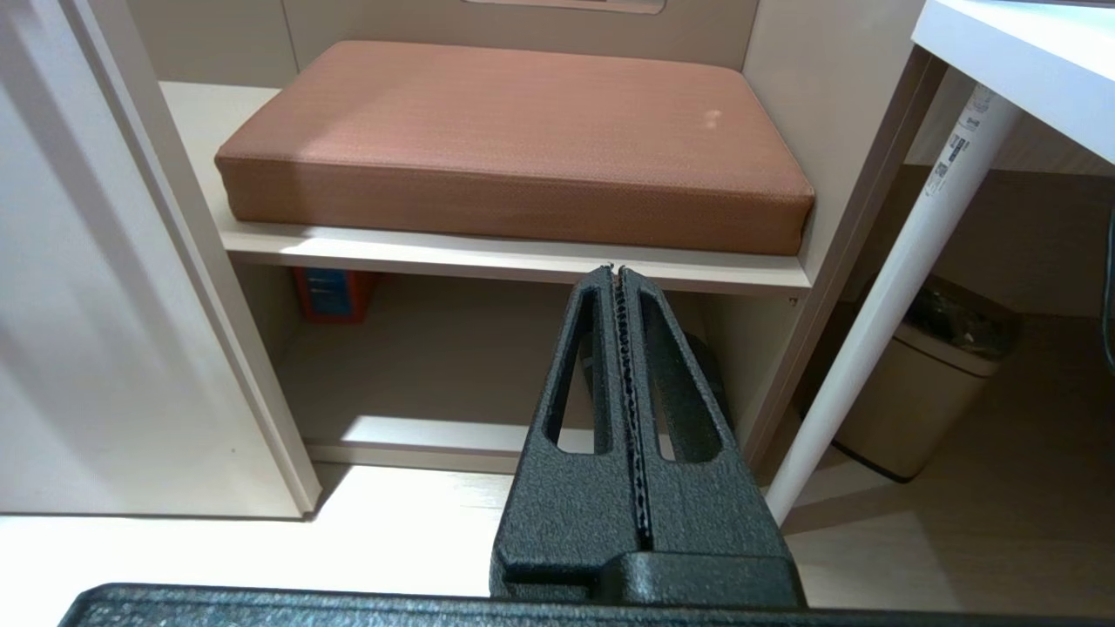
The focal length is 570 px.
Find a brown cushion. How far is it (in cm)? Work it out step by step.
Location: (420, 136)
Edge pixels: (242, 126), (794, 161)
Span in the image = sqrt((794 - 242)**2 + (161 - 126)**2) = 553 px
Actual span ~ 67.2 cm
Distance = focal length * actual span / span in the image = 570 * 67.2 / 553 = 69.3 cm
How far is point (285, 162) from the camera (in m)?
0.636
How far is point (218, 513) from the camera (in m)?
0.829
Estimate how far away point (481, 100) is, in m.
0.773
